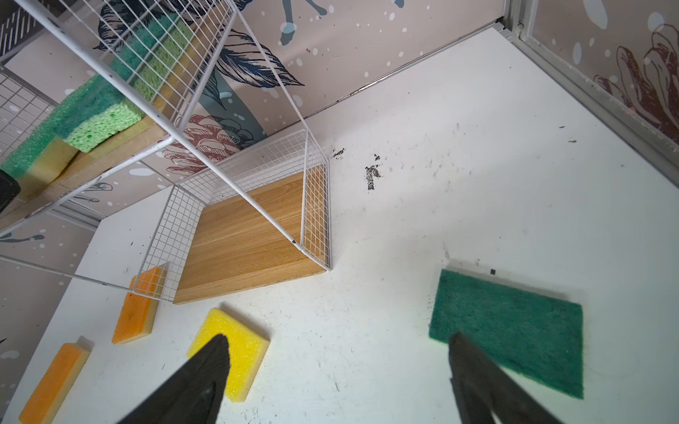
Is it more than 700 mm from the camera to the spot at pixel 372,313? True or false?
false

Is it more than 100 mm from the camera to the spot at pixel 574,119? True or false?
true

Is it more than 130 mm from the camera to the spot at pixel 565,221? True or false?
true

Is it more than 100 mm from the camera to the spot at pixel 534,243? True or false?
true

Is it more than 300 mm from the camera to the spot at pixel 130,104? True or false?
false

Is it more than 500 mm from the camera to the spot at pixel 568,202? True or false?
false

